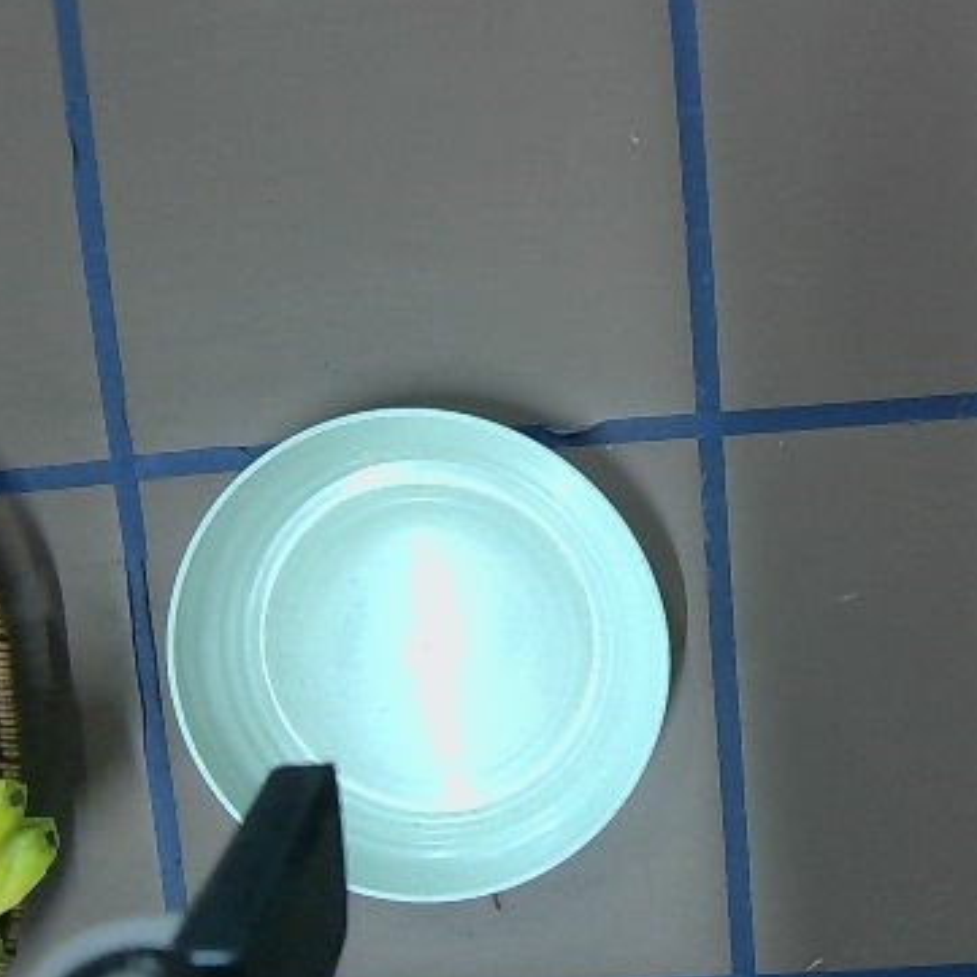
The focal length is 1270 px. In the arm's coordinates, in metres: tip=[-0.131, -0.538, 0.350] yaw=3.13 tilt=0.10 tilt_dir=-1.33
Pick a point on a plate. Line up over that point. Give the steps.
Plate: pixel (418, 645)
Going straight down, the gripper lands at: (700, 485)
Gap right in the image ≈ -0.114 m
Gap up in the image ≈ -0.064 m
Image right, in the arm's axes = (cos(yaw), sin(yaw)) = (cos(3.13), sin(3.13)) = (-1.000, 0.012)
Image up, in the arm's axes = (-sin(yaw), cos(yaw)) = (-0.012, -1.000)
Move = gap right × image right + gap up × image up = -0.114 × (-1.000, 0.012) + (-0.064) × (-0.012, -1.000) = (0.115, 0.063) m
Goal = tip + move = (-0.131, -0.538) + (0.115, 0.063) = (-0.016, -0.475) m
Distance to move = √(0.115² + 0.063²) = 0.131 m
Lined up to begin with (within 0.02 m)? 0.131 ≥ 0.02, so no
